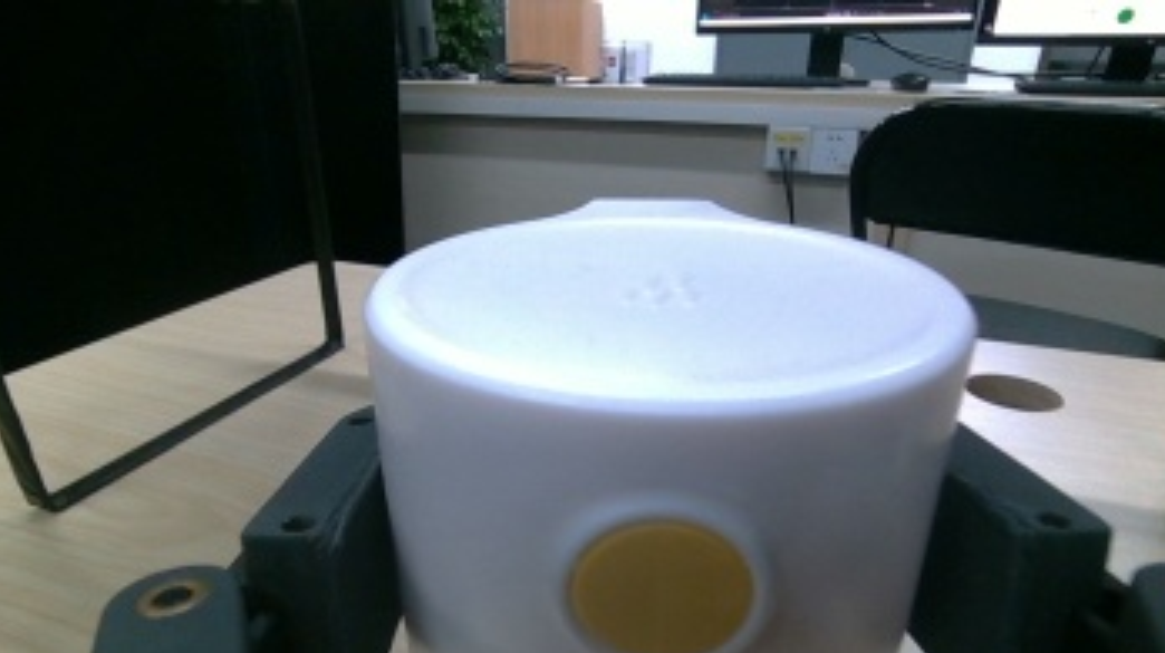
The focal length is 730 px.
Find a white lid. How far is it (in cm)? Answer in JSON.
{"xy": [671, 437], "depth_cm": 5.4}
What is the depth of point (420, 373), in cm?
6.1
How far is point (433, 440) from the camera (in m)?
0.063
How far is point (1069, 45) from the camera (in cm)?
144.0
